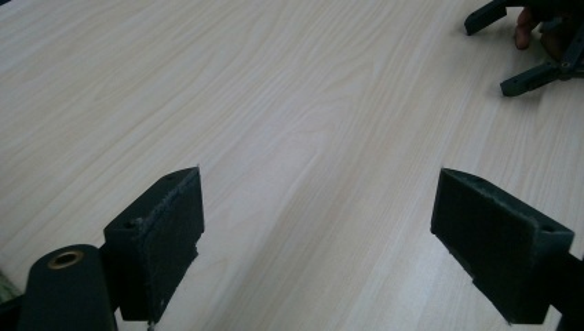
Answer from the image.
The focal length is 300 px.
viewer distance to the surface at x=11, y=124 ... 0.249 meters
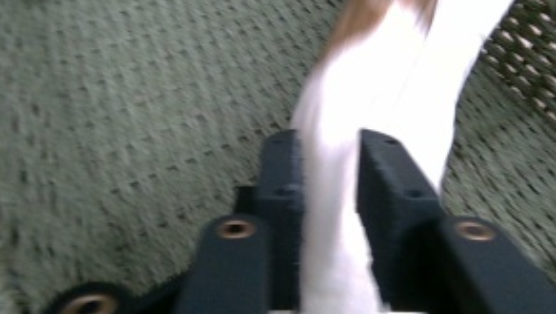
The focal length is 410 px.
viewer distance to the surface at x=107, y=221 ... 0.213 meters
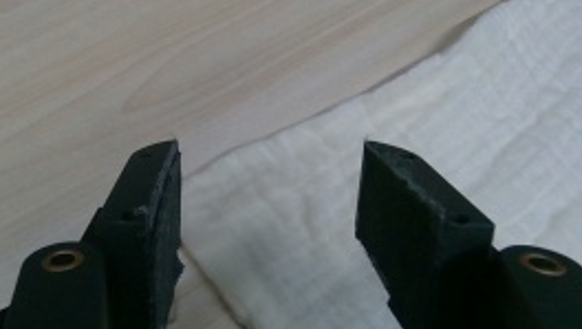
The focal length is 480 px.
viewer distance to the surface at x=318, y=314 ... 0.143 meters
